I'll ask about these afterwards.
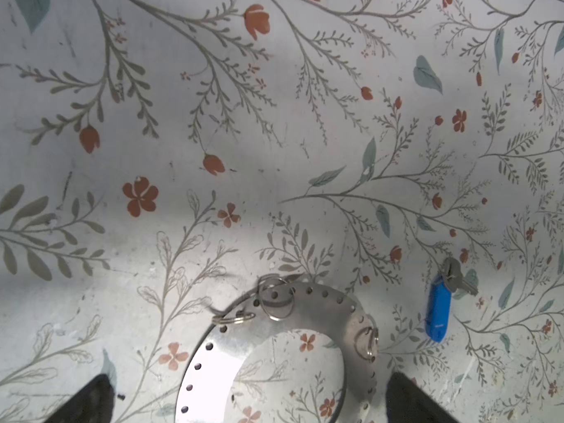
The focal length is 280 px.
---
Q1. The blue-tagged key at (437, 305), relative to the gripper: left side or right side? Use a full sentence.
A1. The lateral correction needed for the blue-tagged key at (437, 305) is to the right.

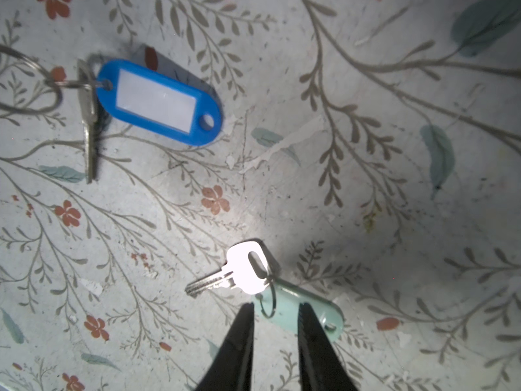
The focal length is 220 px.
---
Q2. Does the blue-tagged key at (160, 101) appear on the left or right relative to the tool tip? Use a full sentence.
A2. Compared with the jaws, the blue-tagged key at (160, 101) is off to the left.

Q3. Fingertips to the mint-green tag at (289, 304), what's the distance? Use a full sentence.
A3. The straight-line distance between the gripper tips and the mint-green tag at (289, 304) is 1 inch.

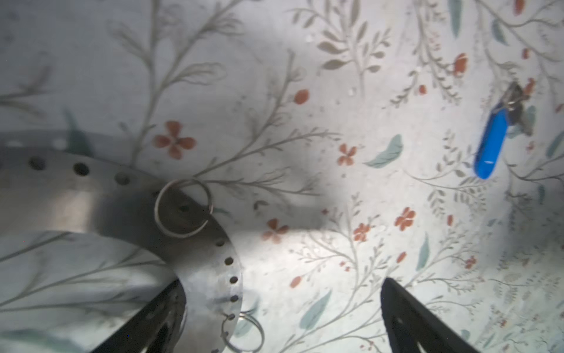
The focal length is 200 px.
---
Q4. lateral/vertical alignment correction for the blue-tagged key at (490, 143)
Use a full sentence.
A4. To center the blue-tagged key at (490, 143) on the tool axis, the gripper moves 6 inches to the right and 2 inches up.

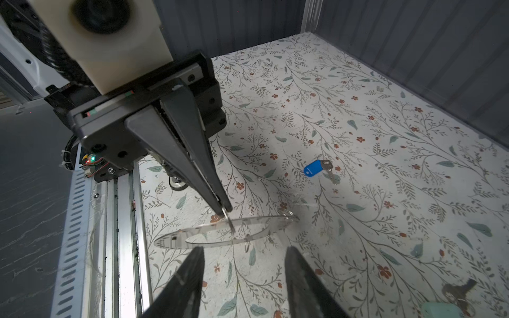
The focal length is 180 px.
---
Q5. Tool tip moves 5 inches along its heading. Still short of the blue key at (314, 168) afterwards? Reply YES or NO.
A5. YES

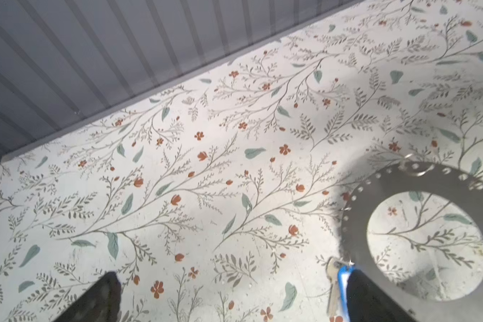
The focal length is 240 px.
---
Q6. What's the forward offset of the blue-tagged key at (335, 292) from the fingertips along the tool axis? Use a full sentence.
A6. Depth-wise, along the approach, the blue-tagged key at (335, 292) lies in front of the fingers by 4 inches.

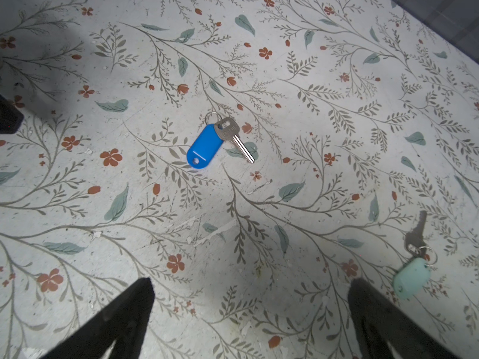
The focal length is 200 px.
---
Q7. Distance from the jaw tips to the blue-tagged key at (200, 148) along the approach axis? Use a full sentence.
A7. Along the gripper's pointing direction, the blue-tagged key at (200, 148) lies ahead of the fingertips by 5 inches.

